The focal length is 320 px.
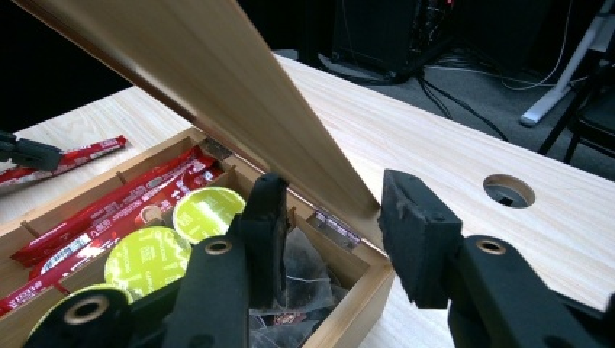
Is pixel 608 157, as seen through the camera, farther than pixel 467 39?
No

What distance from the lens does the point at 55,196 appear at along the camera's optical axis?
13.77 inches

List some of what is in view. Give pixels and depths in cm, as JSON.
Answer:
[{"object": "raised lid", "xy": [218, 65], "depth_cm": 4.9}]

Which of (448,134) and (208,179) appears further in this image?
(448,134)

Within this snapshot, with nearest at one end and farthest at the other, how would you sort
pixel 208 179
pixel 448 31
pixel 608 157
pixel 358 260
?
pixel 358 260 → pixel 208 179 → pixel 608 157 → pixel 448 31

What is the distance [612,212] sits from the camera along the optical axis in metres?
0.311

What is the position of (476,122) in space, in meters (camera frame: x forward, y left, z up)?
(1.503, -0.812, 0.245)

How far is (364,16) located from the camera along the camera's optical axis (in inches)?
61.72

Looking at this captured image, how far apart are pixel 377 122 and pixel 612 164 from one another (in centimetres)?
139.4

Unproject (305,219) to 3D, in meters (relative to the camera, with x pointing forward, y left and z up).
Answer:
(0.221, 0.001, -0.032)

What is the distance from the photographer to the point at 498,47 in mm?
1605

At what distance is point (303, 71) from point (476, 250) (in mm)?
524

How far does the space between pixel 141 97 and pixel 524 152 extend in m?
0.553

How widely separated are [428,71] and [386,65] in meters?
0.357

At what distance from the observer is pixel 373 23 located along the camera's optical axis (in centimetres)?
157.3

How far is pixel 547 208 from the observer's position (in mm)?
317

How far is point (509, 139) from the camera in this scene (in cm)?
140.3

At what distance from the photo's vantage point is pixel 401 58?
1642 mm
